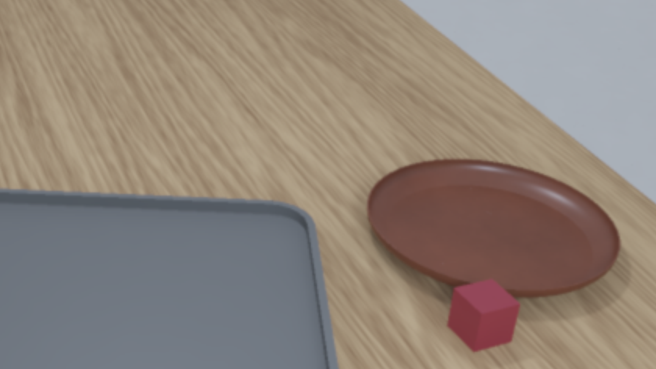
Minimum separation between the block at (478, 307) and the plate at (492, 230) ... 7 mm
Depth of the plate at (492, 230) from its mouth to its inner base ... 15 mm
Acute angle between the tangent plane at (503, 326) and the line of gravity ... 0 degrees
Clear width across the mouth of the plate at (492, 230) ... 180 mm
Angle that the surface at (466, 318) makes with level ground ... 90 degrees
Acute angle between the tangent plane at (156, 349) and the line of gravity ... 90 degrees
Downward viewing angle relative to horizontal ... 29 degrees
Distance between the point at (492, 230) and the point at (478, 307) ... 145 mm
